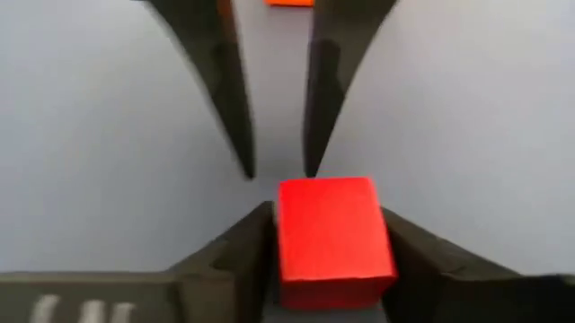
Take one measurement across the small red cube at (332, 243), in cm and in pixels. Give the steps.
Actual size ≈ 2.9 cm
Opposite edges: (279, 245), (389, 241)
Size in pixels = √((389 - 279)² + (245 - 241)²) = 110 px
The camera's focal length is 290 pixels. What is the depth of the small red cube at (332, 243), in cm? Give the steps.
Depth = focal length × actual size / size in pixels = 290 × 2.9 / 110 = 7.6 cm
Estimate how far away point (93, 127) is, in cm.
14.1
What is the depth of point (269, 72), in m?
0.173
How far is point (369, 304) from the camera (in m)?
0.093
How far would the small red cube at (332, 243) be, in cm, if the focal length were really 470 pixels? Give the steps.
Depth = focal length × actual size / size in pixels = 470 × 2.9 / 110 = 12.4 cm
